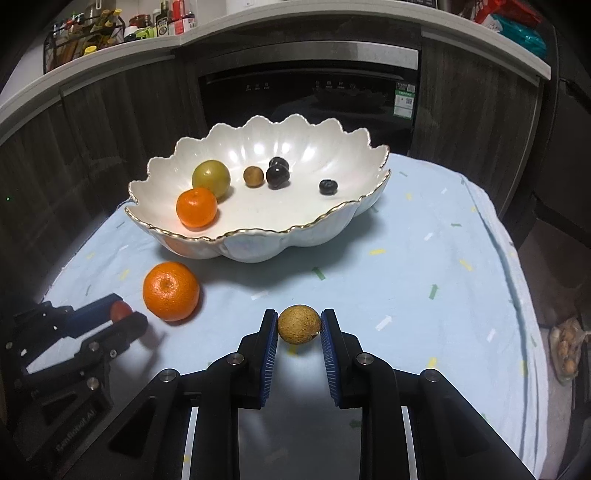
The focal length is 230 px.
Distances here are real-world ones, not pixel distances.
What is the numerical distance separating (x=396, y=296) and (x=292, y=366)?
93 mm

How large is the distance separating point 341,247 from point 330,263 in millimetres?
22

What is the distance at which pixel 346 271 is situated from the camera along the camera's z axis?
0.599 feet

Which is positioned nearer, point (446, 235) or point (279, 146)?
point (446, 235)

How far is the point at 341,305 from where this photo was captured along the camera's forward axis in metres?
0.161

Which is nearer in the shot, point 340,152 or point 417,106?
point 340,152

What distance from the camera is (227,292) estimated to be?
0.570 ft

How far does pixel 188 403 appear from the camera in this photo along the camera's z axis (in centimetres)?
6.1

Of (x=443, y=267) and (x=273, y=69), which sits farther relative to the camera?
(x=273, y=69)

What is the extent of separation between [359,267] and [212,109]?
2.091 ft

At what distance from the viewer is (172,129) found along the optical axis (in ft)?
1.662

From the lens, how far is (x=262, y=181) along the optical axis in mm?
270

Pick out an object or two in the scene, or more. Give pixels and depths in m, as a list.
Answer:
- yellow-green fruit [211, 178]: 0.227 m
- scalloped white bowl [259, 242]: 0.132 m
- counter [425, 266]: 0.178 m

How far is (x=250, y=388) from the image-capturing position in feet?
0.211

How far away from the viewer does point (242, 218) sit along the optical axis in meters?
0.229

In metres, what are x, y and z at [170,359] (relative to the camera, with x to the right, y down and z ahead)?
(-0.093, 0.076, 0.133)

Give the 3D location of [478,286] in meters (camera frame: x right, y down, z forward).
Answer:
(0.161, 0.028, 0.155)

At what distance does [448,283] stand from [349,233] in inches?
4.09
